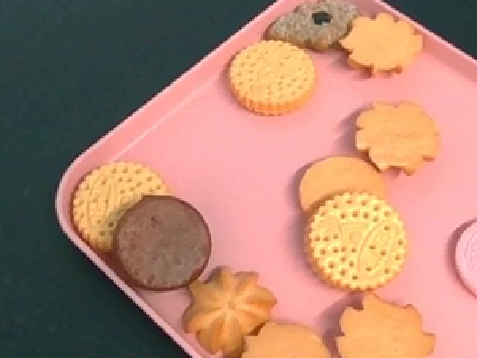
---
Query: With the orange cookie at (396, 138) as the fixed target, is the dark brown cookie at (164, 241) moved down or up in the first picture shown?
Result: up
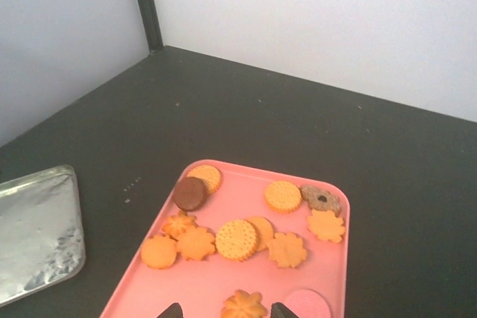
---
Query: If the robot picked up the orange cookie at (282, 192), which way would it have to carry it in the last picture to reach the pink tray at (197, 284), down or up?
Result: down
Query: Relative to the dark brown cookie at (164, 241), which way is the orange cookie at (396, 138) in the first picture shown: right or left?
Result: right
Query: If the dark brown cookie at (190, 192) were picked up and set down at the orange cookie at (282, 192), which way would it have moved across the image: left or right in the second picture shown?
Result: right
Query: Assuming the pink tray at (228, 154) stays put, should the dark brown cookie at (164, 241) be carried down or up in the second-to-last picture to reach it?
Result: up
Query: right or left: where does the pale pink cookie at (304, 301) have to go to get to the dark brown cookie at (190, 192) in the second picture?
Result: left
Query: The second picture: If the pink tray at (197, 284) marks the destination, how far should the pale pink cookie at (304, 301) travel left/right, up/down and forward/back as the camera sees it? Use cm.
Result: left 10.8, up 0.7 and forward 2.3
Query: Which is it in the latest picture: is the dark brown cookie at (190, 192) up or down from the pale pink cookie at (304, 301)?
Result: up
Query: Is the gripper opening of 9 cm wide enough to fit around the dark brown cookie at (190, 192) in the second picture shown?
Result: yes
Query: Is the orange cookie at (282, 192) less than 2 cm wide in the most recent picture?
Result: no
